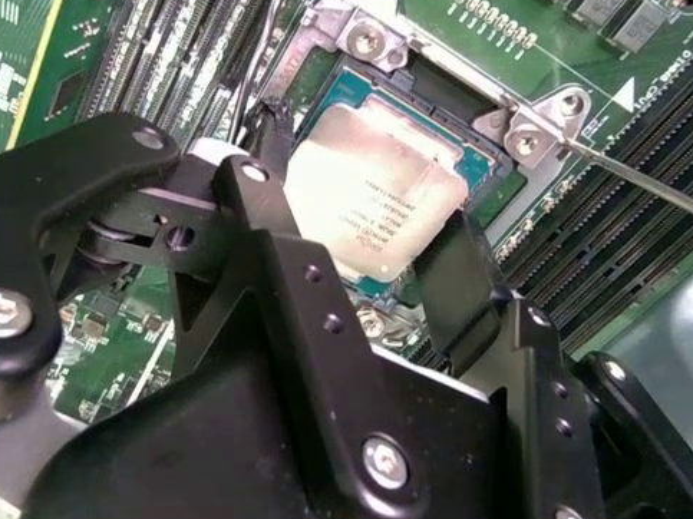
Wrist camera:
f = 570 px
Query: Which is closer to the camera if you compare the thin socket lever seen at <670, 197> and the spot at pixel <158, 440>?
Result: The spot at pixel <158, 440>
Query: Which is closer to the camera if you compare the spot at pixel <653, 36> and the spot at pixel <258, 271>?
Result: The spot at pixel <258, 271>
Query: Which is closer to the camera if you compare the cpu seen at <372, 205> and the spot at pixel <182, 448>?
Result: The spot at pixel <182, 448>
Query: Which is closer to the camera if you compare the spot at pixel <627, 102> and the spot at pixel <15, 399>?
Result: The spot at pixel <15, 399>
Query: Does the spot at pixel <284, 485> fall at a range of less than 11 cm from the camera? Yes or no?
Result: Yes
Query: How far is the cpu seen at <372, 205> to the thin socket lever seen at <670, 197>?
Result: 7.3 cm
